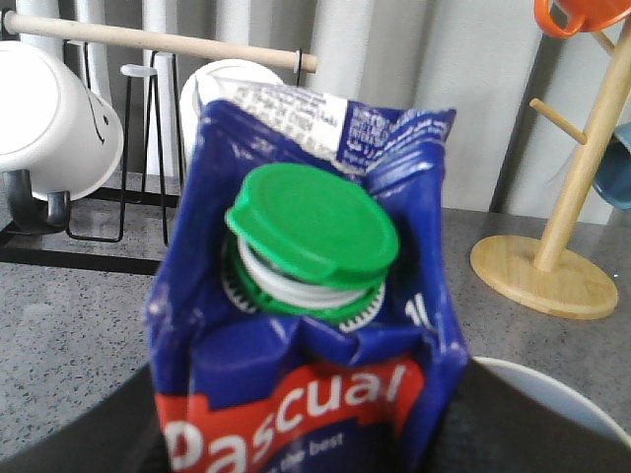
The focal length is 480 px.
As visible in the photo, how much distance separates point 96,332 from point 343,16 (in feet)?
1.202

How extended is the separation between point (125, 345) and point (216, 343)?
280 millimetres

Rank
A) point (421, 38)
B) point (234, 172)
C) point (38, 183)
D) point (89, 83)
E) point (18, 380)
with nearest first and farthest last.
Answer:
point (234, 172), point (18, 380), point (38, 183), point (89, 83), point (421, 38)

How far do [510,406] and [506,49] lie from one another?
50.5 cm

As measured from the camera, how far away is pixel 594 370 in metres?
0.367

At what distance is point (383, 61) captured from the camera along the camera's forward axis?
1.733 feet

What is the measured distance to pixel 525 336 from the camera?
393 mm

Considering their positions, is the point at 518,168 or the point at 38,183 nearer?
the point at 38,183

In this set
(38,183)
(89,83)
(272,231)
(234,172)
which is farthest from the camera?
(89,83)

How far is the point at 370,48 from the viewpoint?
500mm

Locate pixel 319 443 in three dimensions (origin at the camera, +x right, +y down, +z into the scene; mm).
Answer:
(1, 38, 82)

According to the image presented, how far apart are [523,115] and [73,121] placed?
450 millimetres

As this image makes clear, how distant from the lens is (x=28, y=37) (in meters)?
0.377

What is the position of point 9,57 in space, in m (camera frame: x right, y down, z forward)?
(-0.194, -0.101, 0.310)

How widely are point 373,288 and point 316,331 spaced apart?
1.4cm

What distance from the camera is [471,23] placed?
505 mm

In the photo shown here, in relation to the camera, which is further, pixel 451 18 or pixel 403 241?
pixel 451 18

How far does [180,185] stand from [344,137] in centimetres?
45.1

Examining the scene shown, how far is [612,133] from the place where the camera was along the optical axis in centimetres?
40.4

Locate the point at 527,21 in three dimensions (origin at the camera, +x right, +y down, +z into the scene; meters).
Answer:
(0.211, -0.195, 0.488)

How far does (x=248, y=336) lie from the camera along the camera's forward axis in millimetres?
73

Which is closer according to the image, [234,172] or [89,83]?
[234,172]

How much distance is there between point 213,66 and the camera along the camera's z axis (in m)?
0.333
